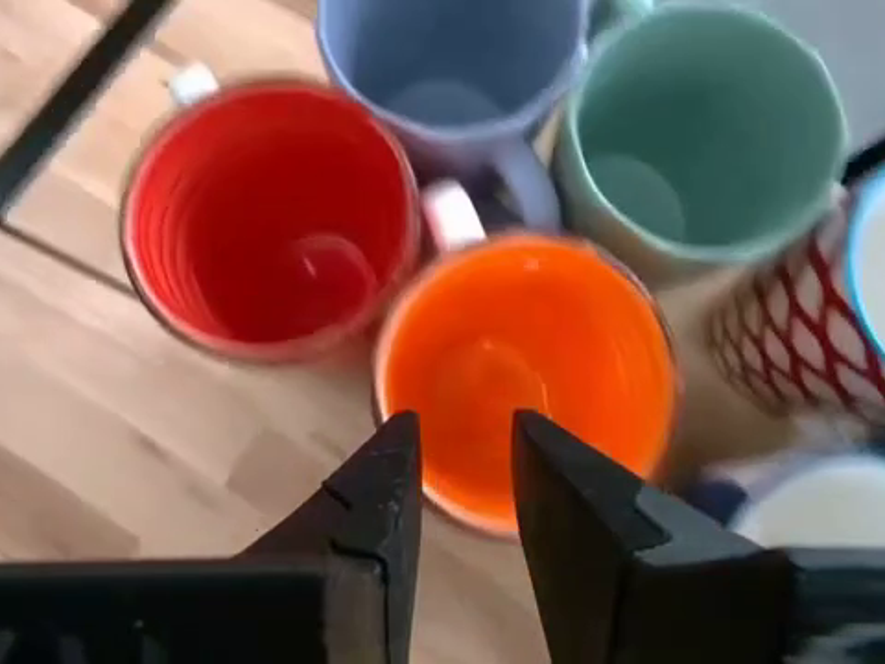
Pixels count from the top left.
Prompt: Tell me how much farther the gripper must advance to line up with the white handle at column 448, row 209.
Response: approx. 9.8 cm

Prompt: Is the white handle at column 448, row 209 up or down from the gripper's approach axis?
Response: up

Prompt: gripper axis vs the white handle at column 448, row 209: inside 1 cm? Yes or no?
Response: no

